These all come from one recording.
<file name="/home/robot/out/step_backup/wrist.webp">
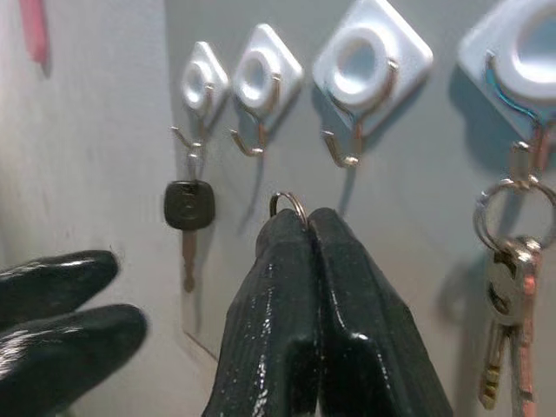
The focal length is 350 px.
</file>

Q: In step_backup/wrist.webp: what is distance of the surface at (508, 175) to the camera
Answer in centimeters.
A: 10.6
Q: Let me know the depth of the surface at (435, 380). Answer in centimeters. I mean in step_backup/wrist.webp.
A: 5.7
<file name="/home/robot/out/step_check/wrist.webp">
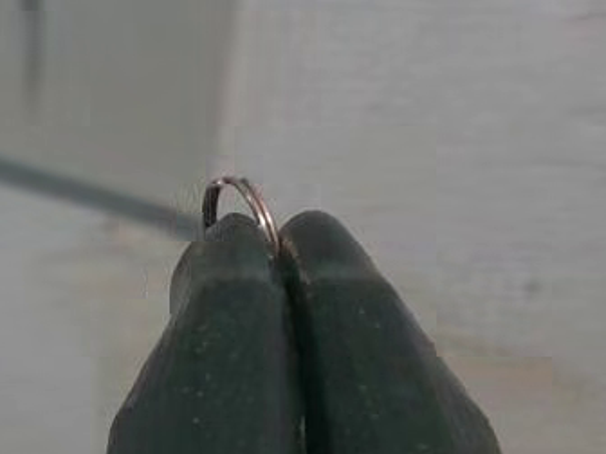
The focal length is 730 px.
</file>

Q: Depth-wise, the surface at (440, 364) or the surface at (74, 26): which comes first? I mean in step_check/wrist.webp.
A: surface at (440, 364)
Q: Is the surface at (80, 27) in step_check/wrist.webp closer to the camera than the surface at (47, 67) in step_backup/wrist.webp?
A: yes
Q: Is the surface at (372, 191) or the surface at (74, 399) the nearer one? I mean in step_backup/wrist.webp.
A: surface at (74, 399)
